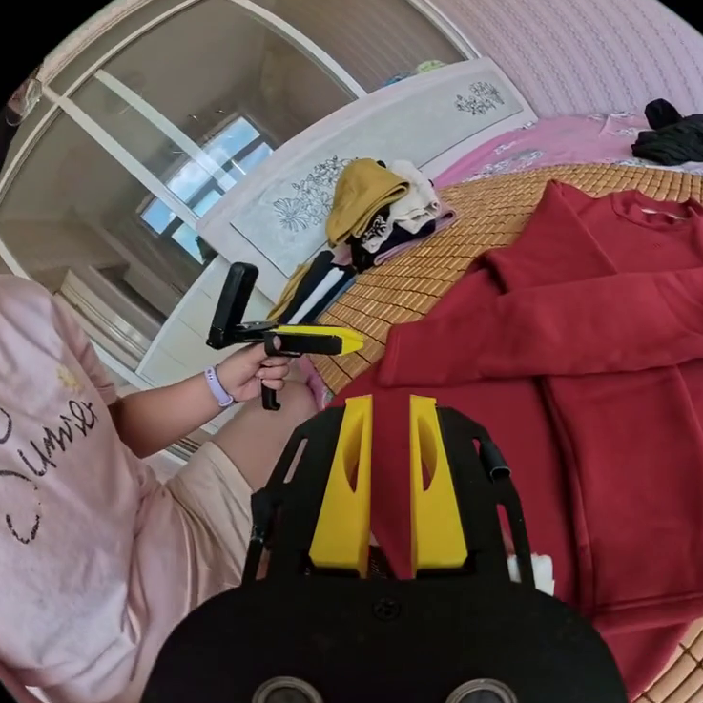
Q1. What's the camera depth reading for the spot at <271, 180>, in centimeters?
A1. 101.9 cm from the camera.

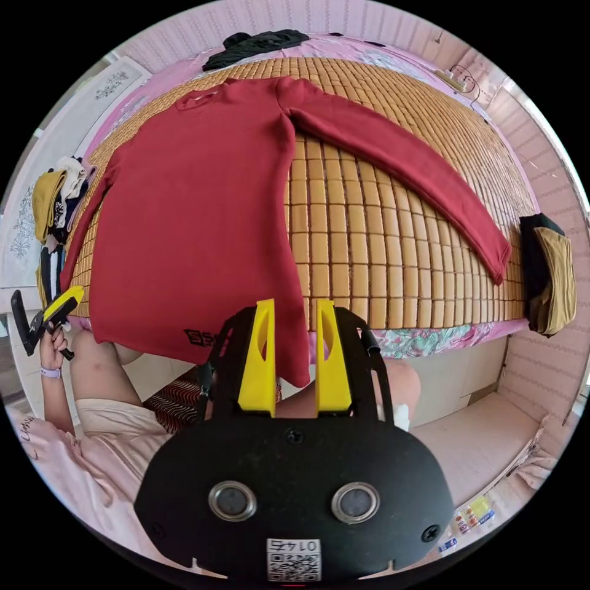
Q2. What's the camera depth reading for the spot at <374, 262>, in centimeters?
A2. 21.2 cm from the camera.

